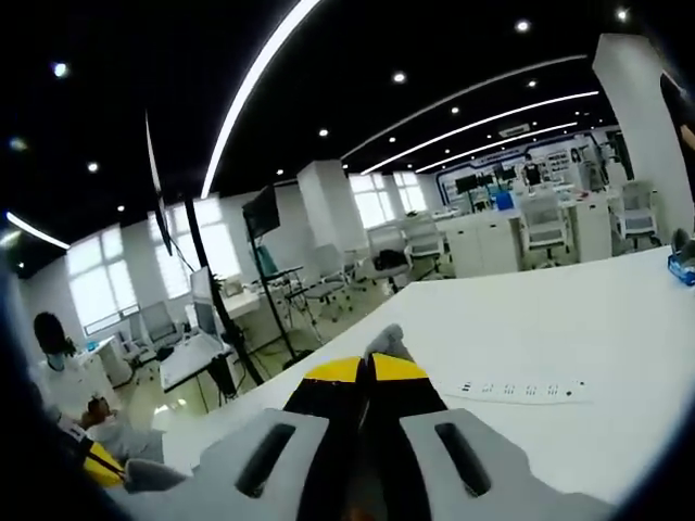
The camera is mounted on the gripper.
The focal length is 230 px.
- In this image, is the point at (538, 208) over 9.5 ft away from the camera?
= no
- Measure how far the point at (313, 203) and the point at (374, 137) are from each other. Use feet.
= 5.9
- If you stretched a string from the point at (207, 125) straight to the point at (538, 208), how long would it be in feet?
= 13.6
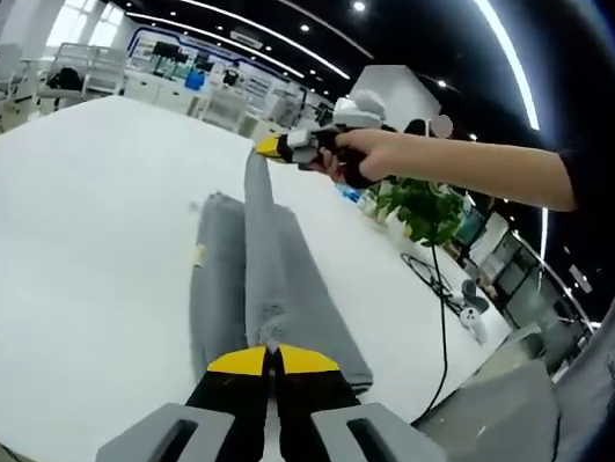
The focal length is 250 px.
- In this image, is the point at (437, 202) over 1.1 ft away from the camera?
= yes
- Measure how far the point at (319, 307) and the point at (300, 270) are from each other. Use feet.
= 0.2
- If you stretched a string from the point at (291, 166) straight to the point at (159, 143), how long would it be in feet?
= 2.0
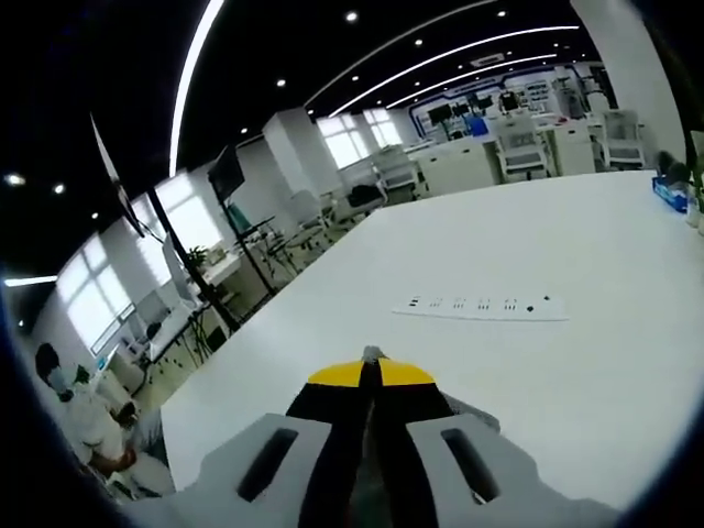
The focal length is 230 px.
- In this image, is the point at (250, 406) over 0.5 ft away from the camera?
= yes
- Measure how far the point at (253, 377) and the point at (323, 220) are from each other. Use feet.
= 10.0
- If you stretched a string from the point at (250, 406) straight to the point at (345, 238), how long would it be in feet?
= 2.3
